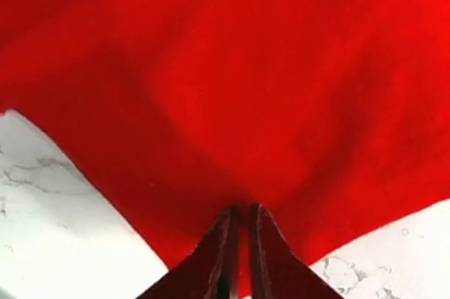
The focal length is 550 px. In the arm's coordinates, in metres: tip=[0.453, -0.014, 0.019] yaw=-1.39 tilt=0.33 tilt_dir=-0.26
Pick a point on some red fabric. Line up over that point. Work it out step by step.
Red fabric: pixel (346, 22)
Where the gripper would land: (238, 205)
Gap right in the image ≈ 0.025 m
Gap up in the image ≈ 0.052 m
Image right, in the arm's axes = (cos(yaw), sin(yaw)) = (cos(-1.39), sin(-1.39)) = (0.180, -0.984)
Image up, in the arm's axes = (-sin(yaw), cos(yaw)) = (0.984, 0.180)
Move = gap right × image right + gap up × image up = 0.025 × (0.180, -0.984) + 0.052 × (0.984, 0.180) = (0.056, -0.015) m
Target = tip + move = (0.453, -0.014) + (0.056, -0.015) = (0.509, -0.029) m
Length of the move = √(0.056² + (-0.015)²) = 0.058 m
Lined up before moving (within 0.02 m)? 0.058 ≥ 0.02, so no
